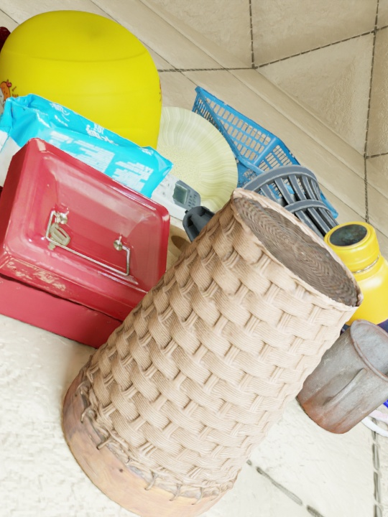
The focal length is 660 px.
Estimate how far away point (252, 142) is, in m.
1.31
